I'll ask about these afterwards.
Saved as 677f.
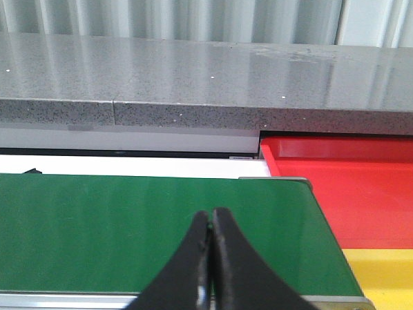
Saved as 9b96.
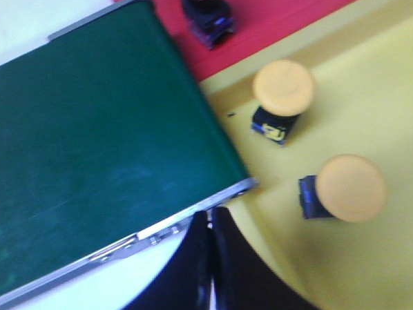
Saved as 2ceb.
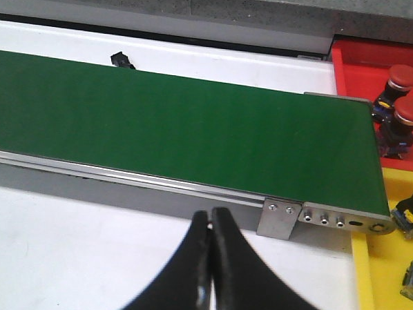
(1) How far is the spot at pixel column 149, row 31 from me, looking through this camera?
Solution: roughly 574 mm
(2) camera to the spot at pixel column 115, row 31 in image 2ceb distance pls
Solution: roughly 587 mm
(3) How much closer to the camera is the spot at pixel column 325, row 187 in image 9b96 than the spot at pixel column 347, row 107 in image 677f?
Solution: 315 mm
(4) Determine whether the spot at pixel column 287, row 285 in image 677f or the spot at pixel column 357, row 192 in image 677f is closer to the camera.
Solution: the spot at pixel column 287, row 285 in image 677f
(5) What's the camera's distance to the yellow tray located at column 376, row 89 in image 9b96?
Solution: roughly 282 mm
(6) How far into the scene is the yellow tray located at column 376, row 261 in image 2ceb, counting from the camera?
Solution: roughly 339 mm
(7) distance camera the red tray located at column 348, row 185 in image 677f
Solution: roughly 480 mm
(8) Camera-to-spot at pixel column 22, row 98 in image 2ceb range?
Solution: roughly 377 mm
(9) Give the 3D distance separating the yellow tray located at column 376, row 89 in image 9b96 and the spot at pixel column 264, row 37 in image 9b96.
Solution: roughly 104 mm
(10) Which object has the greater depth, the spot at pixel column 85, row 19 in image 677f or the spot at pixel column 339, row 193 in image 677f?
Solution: the spot at pixel column 85, row 19 in image 677f
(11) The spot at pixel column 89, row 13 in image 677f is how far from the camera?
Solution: roughly 925 mm
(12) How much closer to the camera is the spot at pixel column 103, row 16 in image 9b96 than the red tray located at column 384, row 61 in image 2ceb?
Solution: 289 mm
